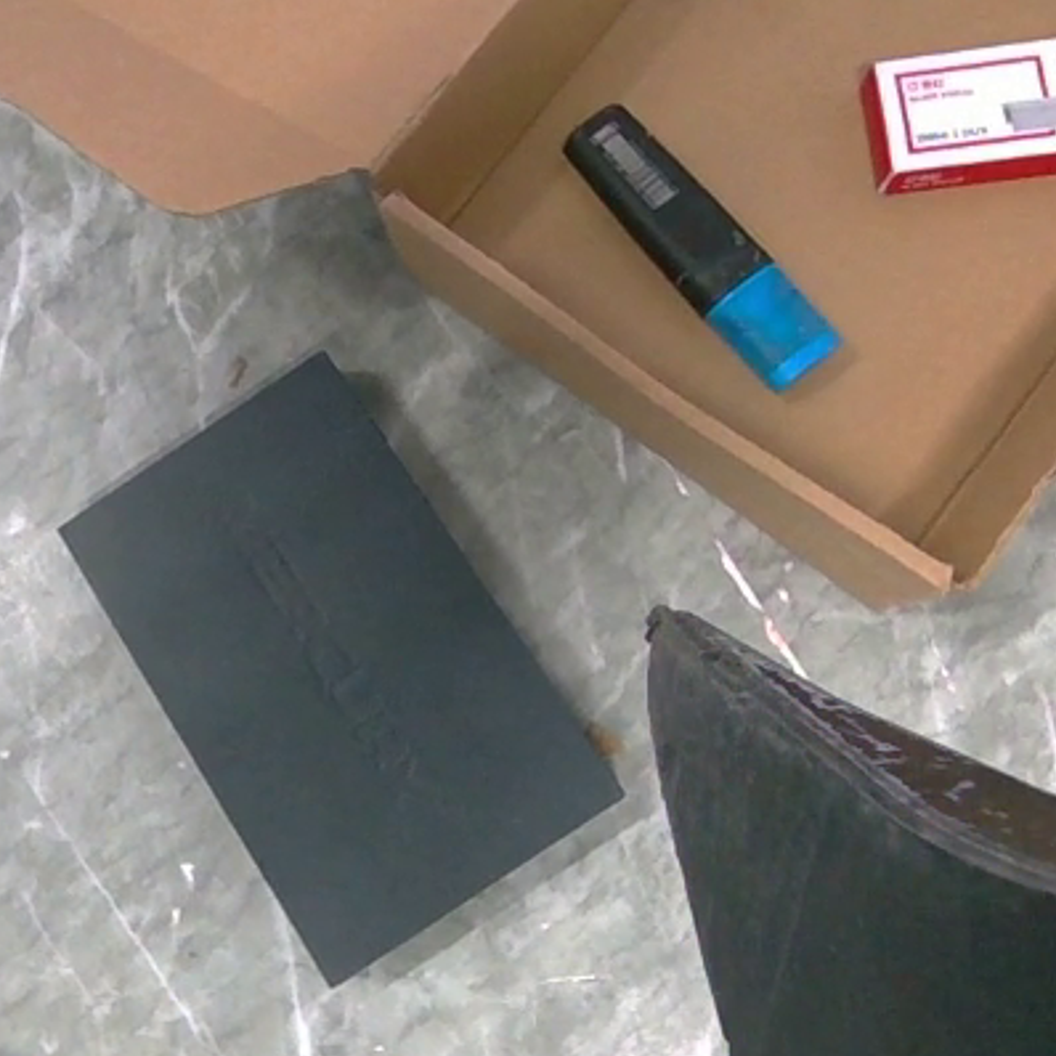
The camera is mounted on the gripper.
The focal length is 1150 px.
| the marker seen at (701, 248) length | 11 cm |
